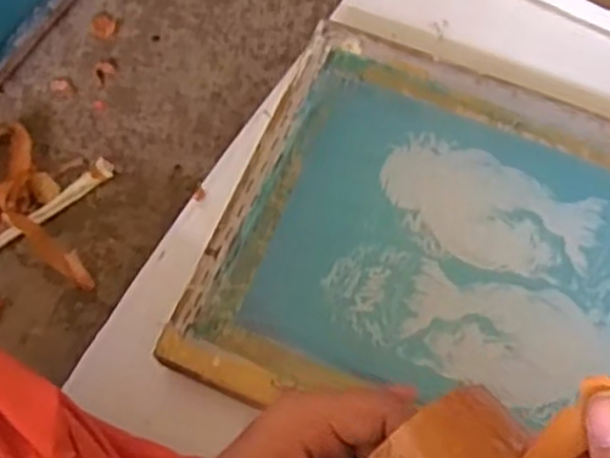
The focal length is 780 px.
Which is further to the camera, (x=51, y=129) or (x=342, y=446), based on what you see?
(x=51, y=129)

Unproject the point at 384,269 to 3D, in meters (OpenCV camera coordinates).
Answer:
(0.066, 0.033, 0.656)

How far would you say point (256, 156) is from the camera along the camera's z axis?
694 mm

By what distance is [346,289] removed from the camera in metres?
0.652

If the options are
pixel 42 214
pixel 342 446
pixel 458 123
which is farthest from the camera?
pixel 42 214

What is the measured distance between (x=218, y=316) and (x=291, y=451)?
12.69 inches

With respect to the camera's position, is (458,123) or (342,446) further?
(458,123)

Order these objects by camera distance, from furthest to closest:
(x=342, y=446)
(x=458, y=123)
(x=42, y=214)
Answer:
(x=42, y=214)
(x=458, y=123)
(x=342, y=446)

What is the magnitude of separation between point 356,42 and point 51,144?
1.089 feet

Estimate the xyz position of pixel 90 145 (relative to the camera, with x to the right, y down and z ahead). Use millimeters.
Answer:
(-226, -88, 814)

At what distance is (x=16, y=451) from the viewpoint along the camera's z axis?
0.500 meters

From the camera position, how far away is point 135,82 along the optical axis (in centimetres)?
83.4

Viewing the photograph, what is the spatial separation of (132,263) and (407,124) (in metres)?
0.299

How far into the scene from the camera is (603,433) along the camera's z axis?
27.6 cm

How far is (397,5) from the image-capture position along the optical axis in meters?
0.778

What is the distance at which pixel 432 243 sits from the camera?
662mm

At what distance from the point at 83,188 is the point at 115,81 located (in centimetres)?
12.9

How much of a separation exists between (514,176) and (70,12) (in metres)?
0.516

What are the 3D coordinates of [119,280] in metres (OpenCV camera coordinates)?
(-0.180, 0.049, 0.757)

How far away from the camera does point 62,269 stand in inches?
29.90

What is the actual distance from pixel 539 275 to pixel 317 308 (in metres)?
0.186

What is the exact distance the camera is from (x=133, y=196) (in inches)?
31.25
